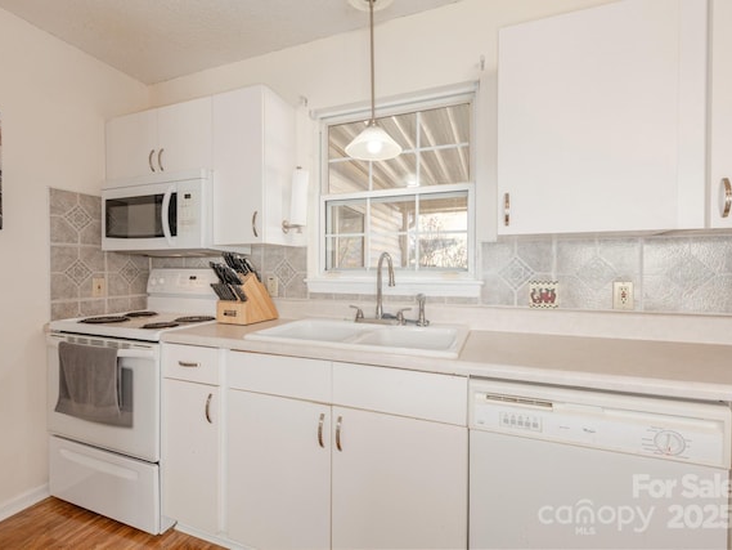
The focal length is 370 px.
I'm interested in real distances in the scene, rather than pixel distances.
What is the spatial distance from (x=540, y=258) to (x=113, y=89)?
2730mm

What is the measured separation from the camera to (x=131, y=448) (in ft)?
5.50

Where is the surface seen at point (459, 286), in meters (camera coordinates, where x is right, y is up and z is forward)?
(0.46, -0.06, 1.86)

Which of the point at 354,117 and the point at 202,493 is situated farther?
the point at 354,117

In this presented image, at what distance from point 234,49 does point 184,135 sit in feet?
2.02

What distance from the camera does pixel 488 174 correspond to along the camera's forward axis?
181 centimetres

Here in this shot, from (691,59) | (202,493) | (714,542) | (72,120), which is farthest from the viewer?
(72,120)

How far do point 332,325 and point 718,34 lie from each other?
1.80 m

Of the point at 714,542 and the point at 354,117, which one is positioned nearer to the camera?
the point at 714,542

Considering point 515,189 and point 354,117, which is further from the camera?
point 354,117

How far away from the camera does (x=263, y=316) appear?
2054mm

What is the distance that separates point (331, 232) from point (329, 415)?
116cm

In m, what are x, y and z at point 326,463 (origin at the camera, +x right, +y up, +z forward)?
(-0.15, -0.71, 1.39)

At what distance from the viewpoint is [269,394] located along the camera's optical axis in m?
1.48

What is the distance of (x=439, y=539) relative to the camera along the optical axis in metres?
1.25

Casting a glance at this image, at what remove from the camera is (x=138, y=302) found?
249 centimetres

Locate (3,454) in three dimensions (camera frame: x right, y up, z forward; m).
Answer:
(-1.79, -0.88, 1.77)

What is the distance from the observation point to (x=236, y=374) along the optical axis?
154 centimetres

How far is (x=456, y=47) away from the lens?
73.0 inches

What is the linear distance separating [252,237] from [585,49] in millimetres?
1610

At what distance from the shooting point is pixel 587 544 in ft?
3.65

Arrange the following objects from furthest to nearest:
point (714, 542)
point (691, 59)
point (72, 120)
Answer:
point (72, 120) > point (691, 59) > point (714, 542)

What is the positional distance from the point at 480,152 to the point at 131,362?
1920 millimetres
